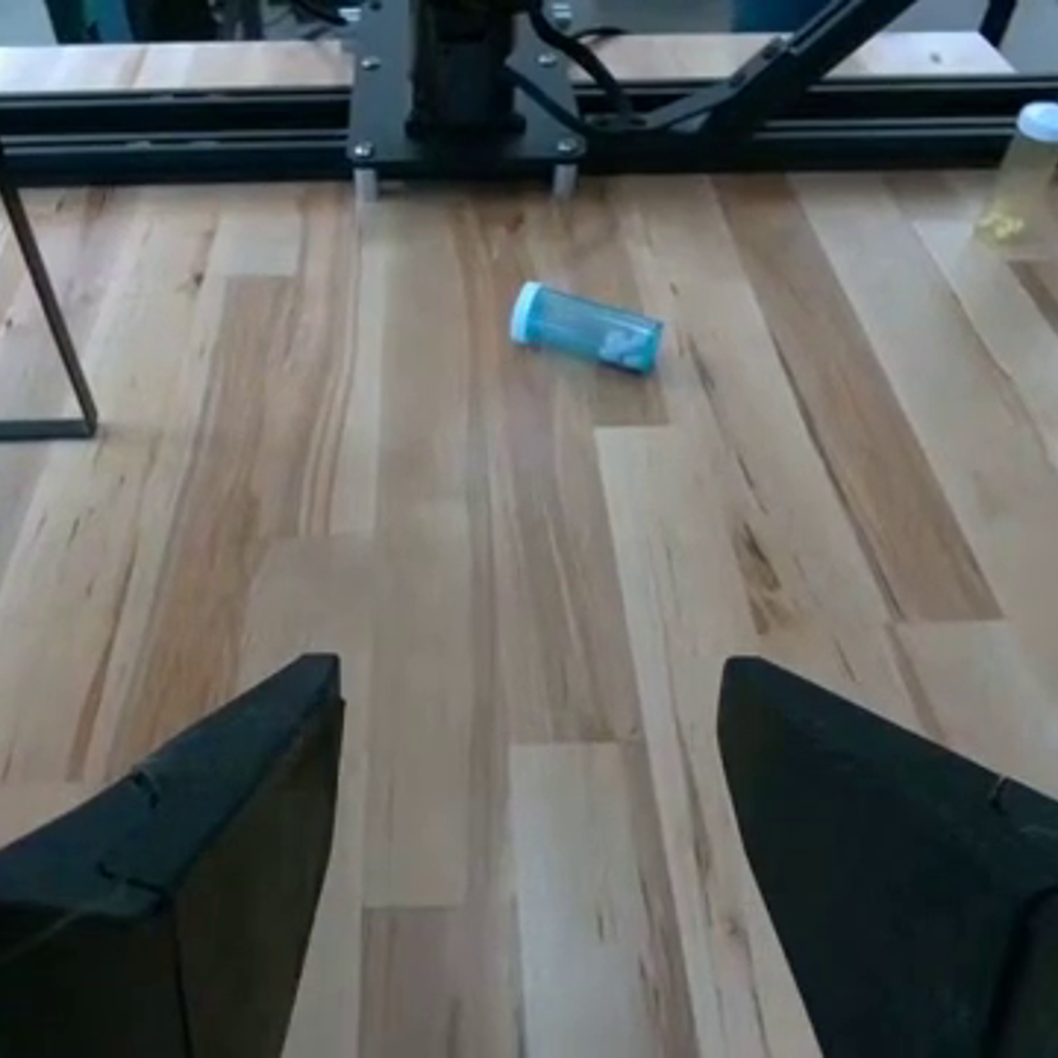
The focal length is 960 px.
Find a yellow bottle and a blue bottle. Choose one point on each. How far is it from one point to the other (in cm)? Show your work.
Yellow bottle: pixel (1047, 119), depth ≈ 44.0 cm
Blue bottle: pixel (562, 321), depth ≈ 41.2 cm
Gap across the image ≈ 25.1 cm
Depth gap = 44.0 - 41.2 = 2.8 cm
Distance = sqrt(gap across the image^2 + depth gap^2) = sqrt(25.1^2 + 2.8^2) = 25.3 cm
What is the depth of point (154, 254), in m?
0.48
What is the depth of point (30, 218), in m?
0.50
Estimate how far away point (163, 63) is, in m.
0.60
